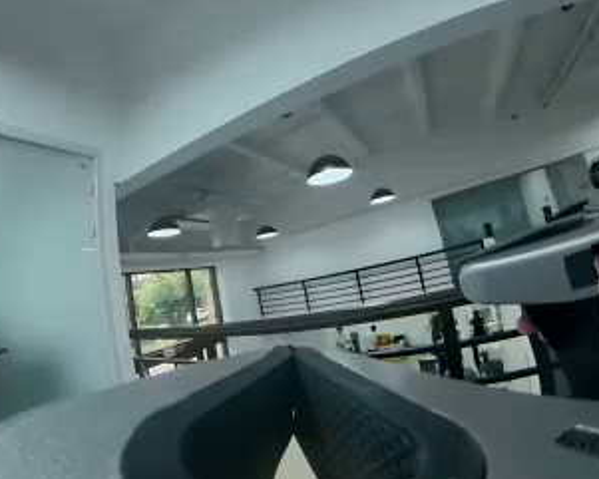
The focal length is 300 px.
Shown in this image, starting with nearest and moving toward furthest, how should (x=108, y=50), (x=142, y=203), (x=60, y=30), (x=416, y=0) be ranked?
(x=416, y=0) → (x=60, y=30) → (x=108, y=50) → (x=142, y=203)

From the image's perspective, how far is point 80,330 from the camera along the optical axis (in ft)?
5.678

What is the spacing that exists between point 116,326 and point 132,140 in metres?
1.439

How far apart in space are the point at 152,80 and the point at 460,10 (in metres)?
2.207

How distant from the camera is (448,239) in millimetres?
6671

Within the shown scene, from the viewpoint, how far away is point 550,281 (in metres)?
0.129

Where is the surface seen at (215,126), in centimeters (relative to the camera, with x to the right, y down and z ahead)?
(-51.1, -68.7, 170.6)

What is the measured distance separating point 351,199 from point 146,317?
17.467 ft

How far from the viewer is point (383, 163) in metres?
6.809

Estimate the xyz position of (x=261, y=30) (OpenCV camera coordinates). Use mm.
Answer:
(-229, -1281, 1578)

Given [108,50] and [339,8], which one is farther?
[108,50]

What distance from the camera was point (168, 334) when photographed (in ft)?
6.459

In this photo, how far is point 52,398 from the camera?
1459 mm

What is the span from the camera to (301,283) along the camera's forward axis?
7655mm

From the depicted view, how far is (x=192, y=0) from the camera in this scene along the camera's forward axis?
190.3cm

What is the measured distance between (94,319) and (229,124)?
1620 millimetres

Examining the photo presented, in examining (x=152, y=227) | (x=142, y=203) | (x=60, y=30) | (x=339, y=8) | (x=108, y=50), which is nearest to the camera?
(x=339, y=8)

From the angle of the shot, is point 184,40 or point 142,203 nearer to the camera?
point 184,40

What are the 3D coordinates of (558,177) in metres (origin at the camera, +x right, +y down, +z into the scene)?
(6.099, -1.291, 5.748)

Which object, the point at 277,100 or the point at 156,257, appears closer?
the point at 277,100

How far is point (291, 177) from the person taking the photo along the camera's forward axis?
21.682 ft

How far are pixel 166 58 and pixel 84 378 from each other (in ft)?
7.956

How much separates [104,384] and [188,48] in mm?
2498
